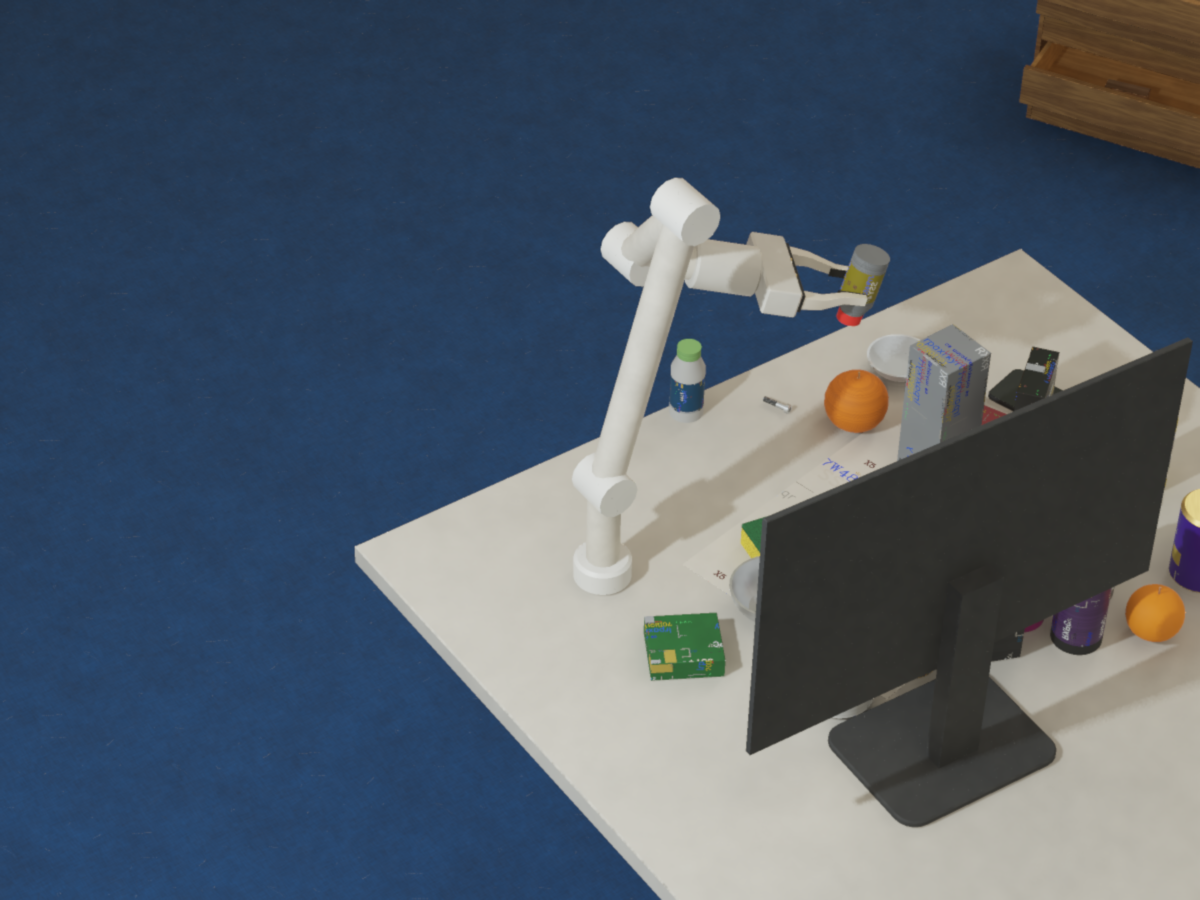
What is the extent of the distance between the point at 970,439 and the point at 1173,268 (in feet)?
6.814

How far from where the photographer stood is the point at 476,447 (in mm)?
4645

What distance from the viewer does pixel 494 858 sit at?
402.1 centimetres

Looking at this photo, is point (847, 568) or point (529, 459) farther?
point (529, 459)

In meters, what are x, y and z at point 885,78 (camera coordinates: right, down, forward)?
(0.519, -0.675, 5.419)

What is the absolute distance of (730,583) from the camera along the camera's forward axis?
11.517 ft

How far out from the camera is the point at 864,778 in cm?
332.2

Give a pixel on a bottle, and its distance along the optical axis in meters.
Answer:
[863, 281], 3.511 meters

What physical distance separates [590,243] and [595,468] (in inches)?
64.29

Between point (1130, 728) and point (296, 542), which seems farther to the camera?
point (296, 542)

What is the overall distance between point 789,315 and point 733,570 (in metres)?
0.325

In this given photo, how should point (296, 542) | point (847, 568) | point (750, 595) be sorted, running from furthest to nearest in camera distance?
1. point (296, 542)
2. point (750, 595)
3. point (847, 568)

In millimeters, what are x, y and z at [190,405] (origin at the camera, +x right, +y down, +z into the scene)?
(-647, -70, 4708)

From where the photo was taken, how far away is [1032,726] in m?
3.386

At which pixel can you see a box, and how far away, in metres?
(684,646), 3.446 metres

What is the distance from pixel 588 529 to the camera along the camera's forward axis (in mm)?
3507

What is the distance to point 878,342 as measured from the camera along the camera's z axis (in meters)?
3.874

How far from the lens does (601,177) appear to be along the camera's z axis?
5179 mm

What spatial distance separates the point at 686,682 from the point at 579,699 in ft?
0.416
